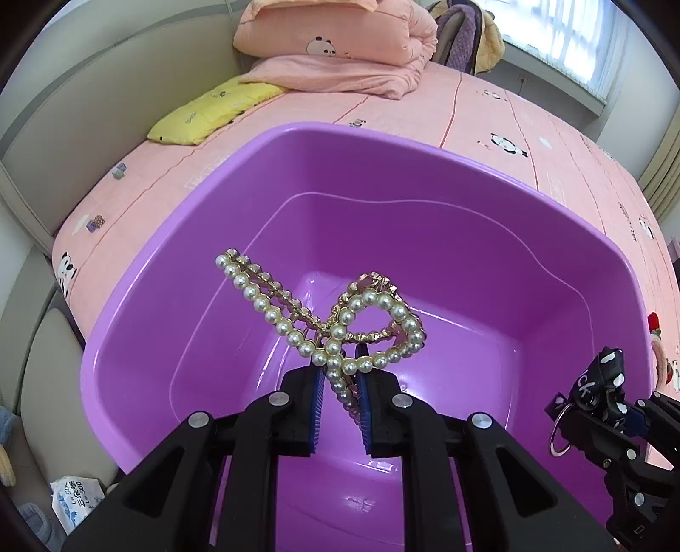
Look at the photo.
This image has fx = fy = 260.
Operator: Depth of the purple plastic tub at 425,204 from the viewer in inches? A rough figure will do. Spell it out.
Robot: Eight inches.
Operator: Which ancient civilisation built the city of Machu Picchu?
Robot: Machu Picchu was built by the Inca.
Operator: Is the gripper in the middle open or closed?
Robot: It is nearly closed, with its jaws gripping a beaded item.
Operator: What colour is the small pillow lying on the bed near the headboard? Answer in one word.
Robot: Yellow
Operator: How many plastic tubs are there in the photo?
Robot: Just one
